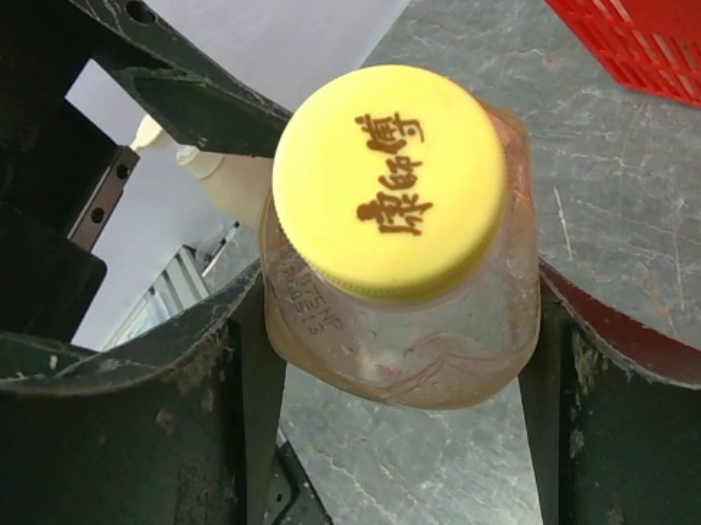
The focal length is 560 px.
How long would a straight line from the yellow cap at 388,172 to the bottle at 398,237 be? Tell me briefly.
Just about 0.8 cm.

How wide must the gripper open to fit around the yellow cap at 388,172? Tell me briefly.
About 2.8 cm.

